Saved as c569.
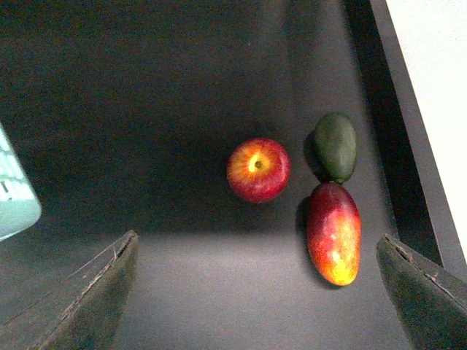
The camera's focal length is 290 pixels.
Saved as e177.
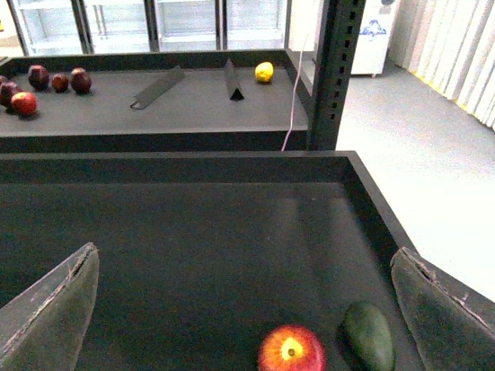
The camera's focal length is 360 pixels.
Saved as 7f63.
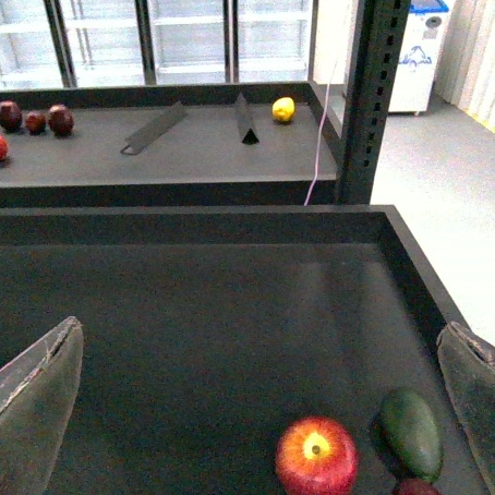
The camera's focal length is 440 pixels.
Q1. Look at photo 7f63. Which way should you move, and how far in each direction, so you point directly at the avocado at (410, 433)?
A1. Right 187 millimeters / down 335 millimeters.

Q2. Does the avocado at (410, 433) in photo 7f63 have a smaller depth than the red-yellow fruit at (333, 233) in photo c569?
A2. Nope.

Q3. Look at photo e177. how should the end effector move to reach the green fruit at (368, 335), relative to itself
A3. Right 188 millimeters / down 334 millimeters / forward 219 millimeters.

